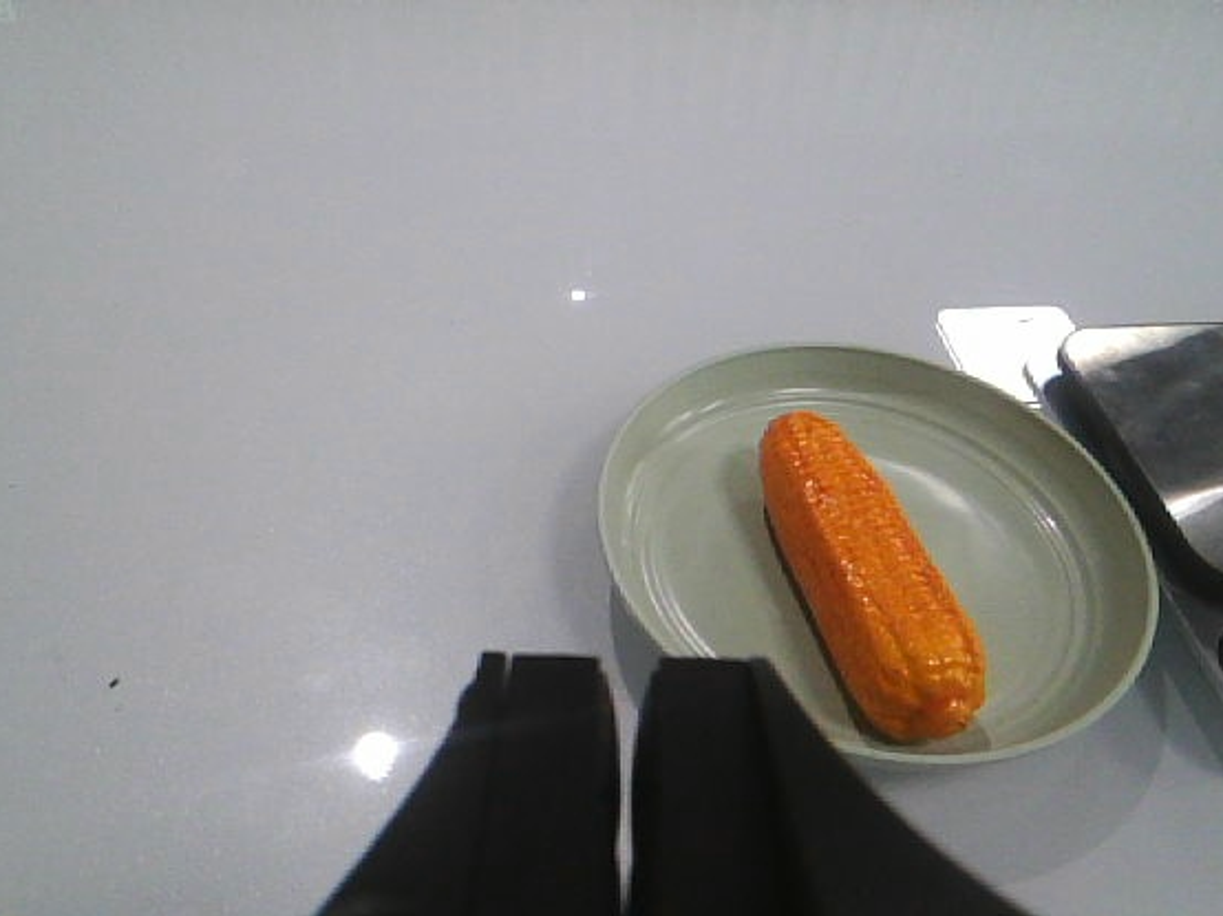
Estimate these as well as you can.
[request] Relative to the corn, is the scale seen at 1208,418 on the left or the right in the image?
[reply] right
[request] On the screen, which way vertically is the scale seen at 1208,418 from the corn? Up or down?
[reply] up
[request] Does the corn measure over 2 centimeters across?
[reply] yep
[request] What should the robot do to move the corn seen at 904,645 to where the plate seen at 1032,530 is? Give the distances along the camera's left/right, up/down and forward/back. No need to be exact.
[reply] 7 centimeters to the right; 3 centimeters up; 8 centimeters forward
